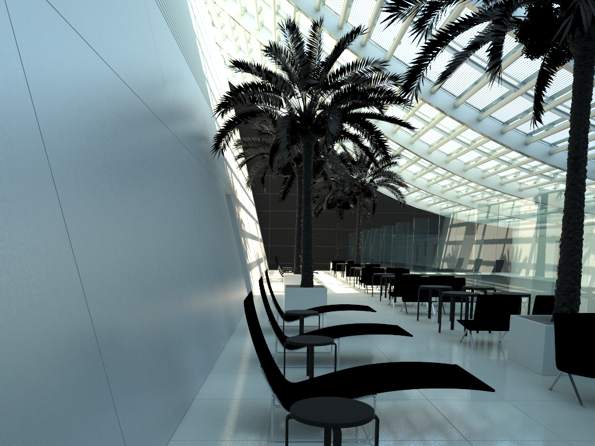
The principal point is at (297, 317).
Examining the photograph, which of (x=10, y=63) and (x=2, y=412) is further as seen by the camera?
(x=10, y=63)

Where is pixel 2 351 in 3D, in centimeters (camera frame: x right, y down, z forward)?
(-121, 14, 208)

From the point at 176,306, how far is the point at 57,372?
2.86m

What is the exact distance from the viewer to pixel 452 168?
23.9 meters

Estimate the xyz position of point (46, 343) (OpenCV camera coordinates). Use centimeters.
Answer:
(-122, 13, 245)

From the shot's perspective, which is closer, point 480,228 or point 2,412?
point 2,412

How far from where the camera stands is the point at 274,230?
36.6 meters

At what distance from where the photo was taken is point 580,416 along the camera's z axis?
4854 millimetres

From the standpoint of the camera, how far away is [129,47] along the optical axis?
5.72m

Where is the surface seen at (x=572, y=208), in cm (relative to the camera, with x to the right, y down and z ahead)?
(362, -143, 667)

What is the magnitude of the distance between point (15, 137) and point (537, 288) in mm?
8768

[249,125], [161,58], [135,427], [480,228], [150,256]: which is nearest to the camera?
[135,427]

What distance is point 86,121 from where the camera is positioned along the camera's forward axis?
3722 millimetres

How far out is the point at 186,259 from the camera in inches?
254

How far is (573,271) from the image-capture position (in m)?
6.73

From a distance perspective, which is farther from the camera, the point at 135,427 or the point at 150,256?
the point at 150,256

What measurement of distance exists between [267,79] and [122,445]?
380 inches

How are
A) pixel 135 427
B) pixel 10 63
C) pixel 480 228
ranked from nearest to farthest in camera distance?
pixel 10 63
pixel 135 427
pixel 480 228

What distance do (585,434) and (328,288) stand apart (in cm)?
1581

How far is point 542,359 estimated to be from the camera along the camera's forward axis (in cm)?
641

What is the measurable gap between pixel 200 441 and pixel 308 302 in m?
8.05

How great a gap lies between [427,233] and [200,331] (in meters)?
12.9

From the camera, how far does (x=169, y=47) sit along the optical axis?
908cm
